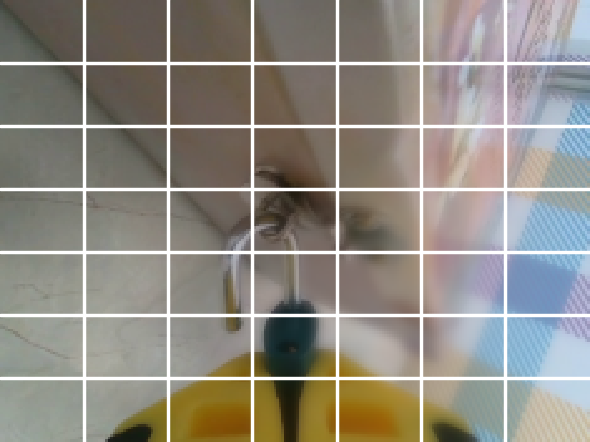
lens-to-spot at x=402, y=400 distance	70 millimeters
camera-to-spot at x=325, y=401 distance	70 millimeters
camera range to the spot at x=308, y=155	76 millimeters
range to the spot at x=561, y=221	642 millimeters
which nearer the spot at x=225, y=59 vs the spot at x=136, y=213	the spot at x=225, y=59
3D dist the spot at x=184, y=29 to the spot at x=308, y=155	29 millimeters
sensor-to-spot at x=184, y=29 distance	65 millimeters
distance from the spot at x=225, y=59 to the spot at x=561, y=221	713 millimeters
